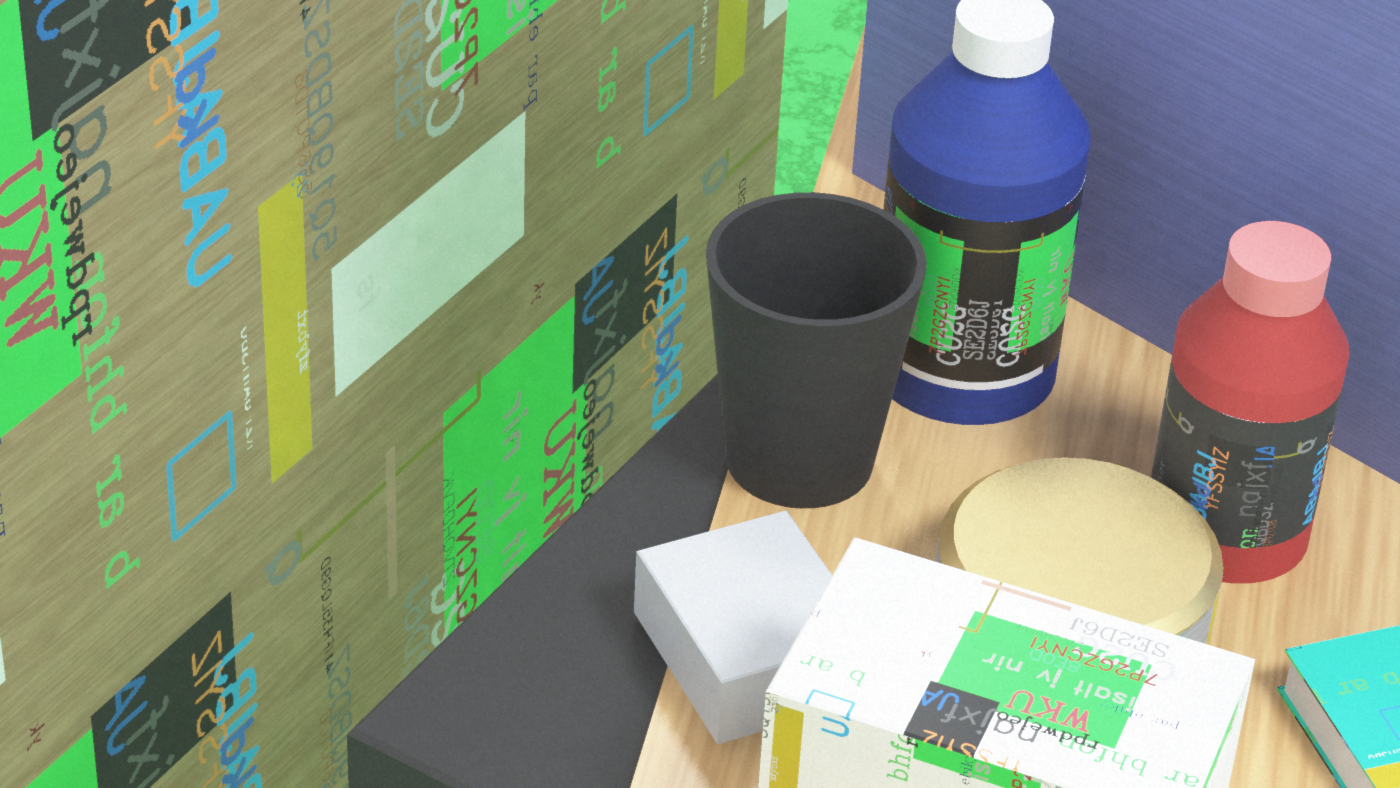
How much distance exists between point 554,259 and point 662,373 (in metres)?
0.187

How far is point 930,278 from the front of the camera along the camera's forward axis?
1058mm

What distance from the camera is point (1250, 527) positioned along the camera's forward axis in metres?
1.021

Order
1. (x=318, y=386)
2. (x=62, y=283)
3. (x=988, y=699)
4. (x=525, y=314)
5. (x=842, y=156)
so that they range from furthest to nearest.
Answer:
(x=525, y=314) > (x=318, y=386) > (x=62, y=283) > (x=842, y=156) > (x=988, y=699)

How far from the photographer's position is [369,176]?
151.4 cm

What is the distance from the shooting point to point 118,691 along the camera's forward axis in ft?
4.898

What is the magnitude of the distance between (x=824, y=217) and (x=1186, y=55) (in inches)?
4.98

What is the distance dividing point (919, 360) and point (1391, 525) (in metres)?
0.159

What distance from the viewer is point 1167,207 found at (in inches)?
43.04

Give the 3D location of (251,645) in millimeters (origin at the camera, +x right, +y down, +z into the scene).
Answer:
(-213, 119, 1583)

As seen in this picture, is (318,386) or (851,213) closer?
(851,213)

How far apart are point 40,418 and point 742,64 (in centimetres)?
57.3

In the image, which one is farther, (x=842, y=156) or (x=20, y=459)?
(x=20, y=459)

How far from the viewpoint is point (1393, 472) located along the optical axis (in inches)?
42.36

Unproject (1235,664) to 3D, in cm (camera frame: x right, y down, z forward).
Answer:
(14.4, 7.3, 89.8)

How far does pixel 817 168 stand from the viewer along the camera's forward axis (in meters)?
2.466

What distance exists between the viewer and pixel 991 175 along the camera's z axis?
1028 millimetres
